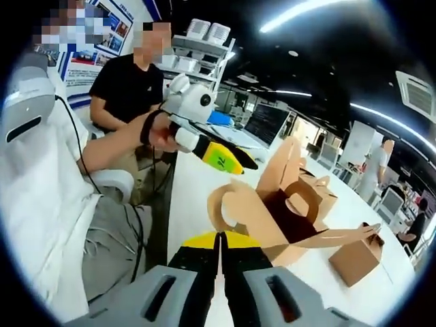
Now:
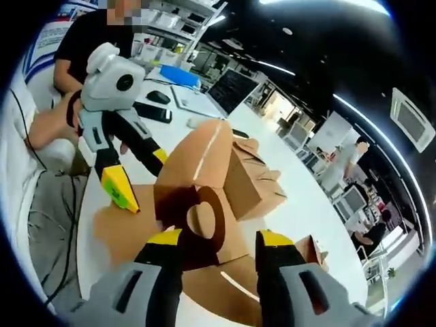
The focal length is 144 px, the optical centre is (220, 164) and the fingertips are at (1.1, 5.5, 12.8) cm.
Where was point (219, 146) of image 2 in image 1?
[295, 156]
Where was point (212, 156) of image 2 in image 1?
[291, 164]
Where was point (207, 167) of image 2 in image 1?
[288, 173]
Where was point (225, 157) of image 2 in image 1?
[299, 164]
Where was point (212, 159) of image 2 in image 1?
[291, 166]
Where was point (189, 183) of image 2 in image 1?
[277, 187]
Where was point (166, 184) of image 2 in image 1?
[265, 189]
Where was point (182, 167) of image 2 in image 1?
[274, 173]
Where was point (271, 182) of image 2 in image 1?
[323, 187]
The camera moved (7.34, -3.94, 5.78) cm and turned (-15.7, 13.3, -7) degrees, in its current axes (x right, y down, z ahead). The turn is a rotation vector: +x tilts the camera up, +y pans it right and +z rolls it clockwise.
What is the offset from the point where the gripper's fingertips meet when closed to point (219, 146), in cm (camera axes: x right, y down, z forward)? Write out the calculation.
Same point in image 1: (295, 156)
Lens distortion: too large to triangulate
Depth: about 15.6 cm
Right of the camera = (x - centre x) * depth / focal length = (219 - 220) * 15.6 / 144 = -0.1 cm
Down from the camera = (y - centre y) * depth / focal length = (146 - 164) * 15.6 / 144 = -2.0 cm
Offset = (right, down, depth) - fingertips = (-0.1, -2.0, 15.6) - (1.1, 5.5, 12.8) = (-1.2, -7.5, 2.8) cm
Would closing now pinch that exact spot? no
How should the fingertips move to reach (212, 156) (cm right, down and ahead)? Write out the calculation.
Same point in image 1: (291, 164)
Lens distortion: too large to triangulate
Depth: about 15.9 cm
Right of the camera = (x - centre x) * depth / focal length = (212 - 220) * 15.9 / 144 = -0.9 cm
Down from the camera = (y - centre y) * depth / focal length = (156 - 164) * 15.9 / 144 = -0.9 cm
Offset = (right, down, depth) - fingertips = (-0.9, -0.9, 15.9) - (1.1, 5.5, 12.8) = (-2.0, -6.4, 3.1) cm
Would closing now pinch that exact spot? no
